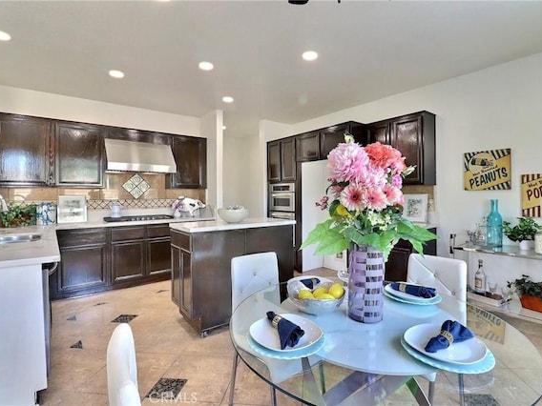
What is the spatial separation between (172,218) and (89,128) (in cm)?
167

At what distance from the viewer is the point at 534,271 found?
2.79m

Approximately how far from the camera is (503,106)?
118 inches

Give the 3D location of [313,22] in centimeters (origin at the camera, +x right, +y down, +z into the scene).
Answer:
(35, -148, 233)

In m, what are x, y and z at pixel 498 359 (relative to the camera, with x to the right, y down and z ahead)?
(0.84, 0.58, 1.03)

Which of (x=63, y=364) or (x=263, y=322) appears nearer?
(x=263, y=322)

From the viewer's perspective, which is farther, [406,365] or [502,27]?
[502,27]

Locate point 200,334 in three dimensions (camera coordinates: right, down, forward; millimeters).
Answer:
(-624, 1184, 2592)

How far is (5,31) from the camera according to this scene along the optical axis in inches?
101

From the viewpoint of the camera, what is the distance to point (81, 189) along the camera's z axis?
4.21 meters

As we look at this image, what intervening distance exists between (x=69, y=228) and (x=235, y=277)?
9.01 feet

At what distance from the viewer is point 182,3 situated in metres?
2.14

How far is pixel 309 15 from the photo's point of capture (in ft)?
7.38

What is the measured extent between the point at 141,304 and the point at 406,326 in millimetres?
3086

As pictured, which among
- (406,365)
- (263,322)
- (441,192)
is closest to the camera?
(406,365)

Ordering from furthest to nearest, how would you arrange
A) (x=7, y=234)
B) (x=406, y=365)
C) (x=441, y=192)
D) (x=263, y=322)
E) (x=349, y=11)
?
(x=441, y=192), (x=7, y=234), (x=349, y=11), (x=263, y=322), (x=406, y=365)

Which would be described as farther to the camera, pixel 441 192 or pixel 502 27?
pixel 441 192

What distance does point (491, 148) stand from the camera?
3087 mm

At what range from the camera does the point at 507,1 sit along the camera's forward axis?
2046 mm

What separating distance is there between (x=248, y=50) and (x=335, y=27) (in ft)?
2.86

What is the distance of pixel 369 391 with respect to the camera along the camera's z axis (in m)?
1.10

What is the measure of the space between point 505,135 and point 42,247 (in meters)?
4.35

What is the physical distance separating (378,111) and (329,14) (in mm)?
2232
